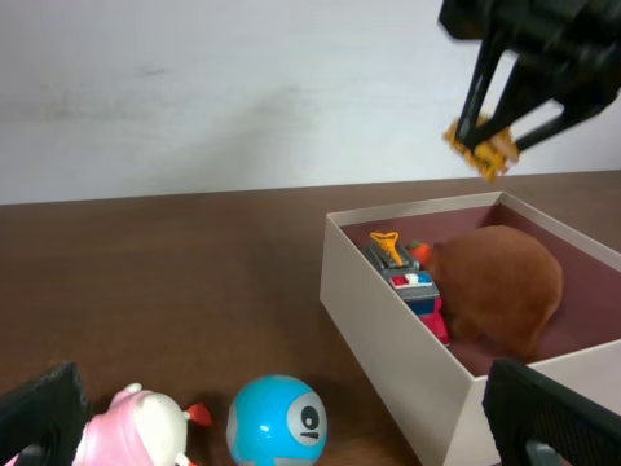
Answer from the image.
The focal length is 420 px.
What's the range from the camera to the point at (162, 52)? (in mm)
515 mm from the camera.

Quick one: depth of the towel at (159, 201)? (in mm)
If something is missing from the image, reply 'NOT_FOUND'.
NOT_FOUND

